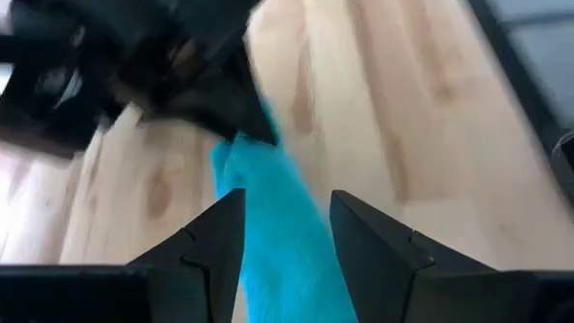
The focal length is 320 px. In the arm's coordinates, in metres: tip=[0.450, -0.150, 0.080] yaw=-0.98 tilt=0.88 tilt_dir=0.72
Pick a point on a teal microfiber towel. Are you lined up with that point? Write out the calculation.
Teal microfiber towel: at (294, 285)
Spot straight below the gripper: (305, 257)
Gap right in the picture ≈ -0.007 m
Gap up in the picture ≈ -0.016 m
Picture right, in the arm's axes = (cos(yaw), sin(yaw)) = (cos(-0.98), sin(-0.98)) = (0.557, -0.830)
Picture up, in the arm's axes = (-sin(yaw), cos(yaw)) = (0.830, 0.557)
Move = gap right · picture right + gap up · picture up = -0.007 · (0.557, -0.830) + (-0.016) · (0.830, 0.557) = (-0.017, -0.003) m
Target = tip + move = (0.450, -0.150) + (-0.017, -0.003) = (0.433, -0.153) m
Distance to move = √((-0.017)² + (-0.003)²) = 0.017 m
Lined up (within 0.02 m)? 0.017 < 0.02, so yes
